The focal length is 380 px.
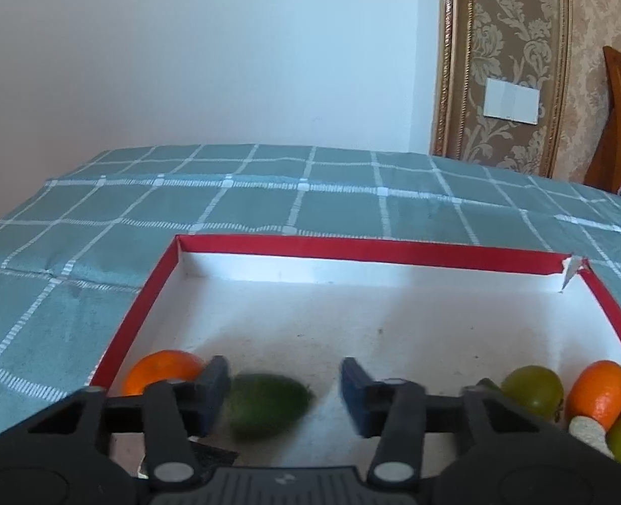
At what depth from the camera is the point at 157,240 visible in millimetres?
316

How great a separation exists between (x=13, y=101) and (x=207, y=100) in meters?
0.46

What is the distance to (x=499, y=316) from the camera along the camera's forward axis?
0.24 meters

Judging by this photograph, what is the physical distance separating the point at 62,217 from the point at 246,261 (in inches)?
10.17

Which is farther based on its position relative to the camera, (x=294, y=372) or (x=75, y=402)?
(x=294, y=372)

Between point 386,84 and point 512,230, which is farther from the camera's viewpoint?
point 386,84

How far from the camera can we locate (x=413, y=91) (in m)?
0.78

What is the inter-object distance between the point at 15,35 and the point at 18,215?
1.725 feet

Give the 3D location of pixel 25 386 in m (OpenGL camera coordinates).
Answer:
(-0.171, -0.079, -0.167)

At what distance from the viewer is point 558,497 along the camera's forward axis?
4.4 centimetres

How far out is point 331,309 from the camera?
0.24 meters

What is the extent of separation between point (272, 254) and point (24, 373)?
0.19m

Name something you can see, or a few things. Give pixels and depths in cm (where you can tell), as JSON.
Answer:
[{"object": "red box", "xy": [365, 253], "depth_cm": 25.7}, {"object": "green fruit", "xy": [532, 390], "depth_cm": 15.4}, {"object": "orange", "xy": [164, 375]}]

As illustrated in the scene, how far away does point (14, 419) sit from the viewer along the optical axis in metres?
0.15

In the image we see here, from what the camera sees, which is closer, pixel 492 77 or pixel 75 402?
pixel 75 402

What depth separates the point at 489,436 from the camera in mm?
68

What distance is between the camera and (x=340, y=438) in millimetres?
162

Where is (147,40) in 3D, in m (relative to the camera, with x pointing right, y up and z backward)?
(-0.317, 0.433, -0.617)
